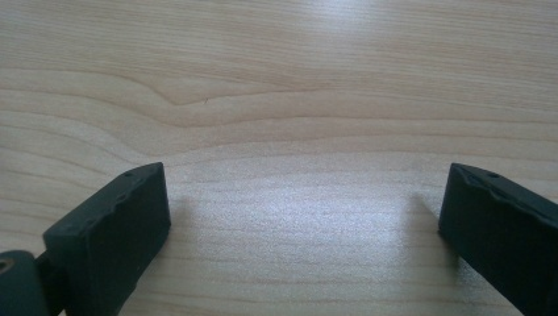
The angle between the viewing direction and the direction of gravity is 26 degrees.
